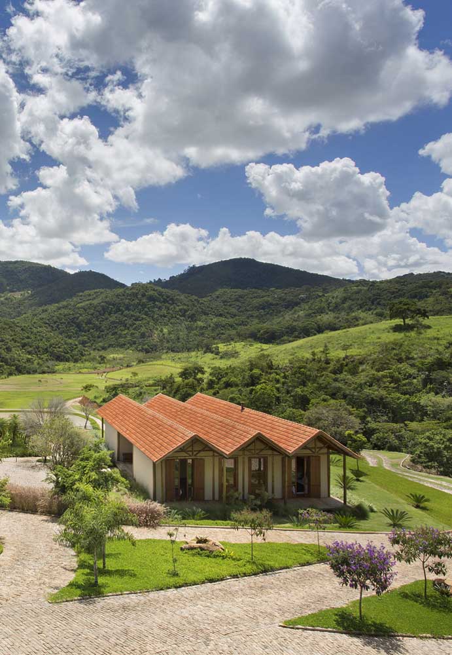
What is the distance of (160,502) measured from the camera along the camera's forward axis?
2072 cm

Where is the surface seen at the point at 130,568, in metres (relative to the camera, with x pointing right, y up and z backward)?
(-2.62, -6.60, -13.04)

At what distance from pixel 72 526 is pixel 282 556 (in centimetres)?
683

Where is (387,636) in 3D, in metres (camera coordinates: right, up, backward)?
(3.70, -7.06, -10.88)

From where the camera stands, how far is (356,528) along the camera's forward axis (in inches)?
747

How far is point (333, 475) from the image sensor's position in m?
27.3

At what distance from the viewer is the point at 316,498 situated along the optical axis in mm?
22656

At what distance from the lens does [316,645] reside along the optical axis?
32.7 ft

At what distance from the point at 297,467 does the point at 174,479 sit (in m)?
6.06

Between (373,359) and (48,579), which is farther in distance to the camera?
(373,359)

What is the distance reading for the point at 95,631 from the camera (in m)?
9.52

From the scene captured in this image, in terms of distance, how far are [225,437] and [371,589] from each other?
32.5ft

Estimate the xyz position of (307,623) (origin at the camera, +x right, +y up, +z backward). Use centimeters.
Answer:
(186, -671, -1080)

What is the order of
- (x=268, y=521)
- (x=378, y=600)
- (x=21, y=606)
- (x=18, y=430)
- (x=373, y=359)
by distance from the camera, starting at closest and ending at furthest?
(x=21, y=606) → (x=378, y=600) → (x=268, y=521) → (x=18, y=430) → (x=373, y=359)

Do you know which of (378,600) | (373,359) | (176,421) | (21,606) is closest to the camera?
(21,606)

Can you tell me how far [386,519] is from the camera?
20797 millimetres

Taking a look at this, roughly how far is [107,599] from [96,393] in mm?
63748

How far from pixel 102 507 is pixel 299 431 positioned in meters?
12.6

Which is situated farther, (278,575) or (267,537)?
(267,537)

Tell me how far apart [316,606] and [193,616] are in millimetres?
3274

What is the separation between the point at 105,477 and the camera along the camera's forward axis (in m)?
17.2

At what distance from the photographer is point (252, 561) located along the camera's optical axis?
1412cm

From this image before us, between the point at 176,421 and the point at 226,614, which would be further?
the point at 176,421
